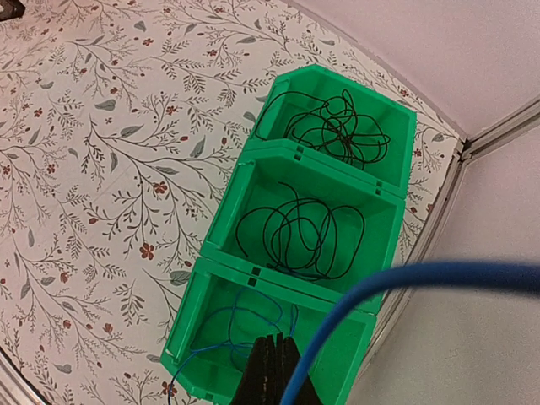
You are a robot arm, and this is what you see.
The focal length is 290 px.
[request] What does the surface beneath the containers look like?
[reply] It is a pale surface with a floral pattern of leafy branches and small reddish flowers.
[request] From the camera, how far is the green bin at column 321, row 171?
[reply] Roughly 269 mm.
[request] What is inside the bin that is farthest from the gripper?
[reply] A tangled dark cable
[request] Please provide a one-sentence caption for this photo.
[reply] Dark and blue cables lie sorted in a row of green plastic bins as a robot's gripper hovers nearby.
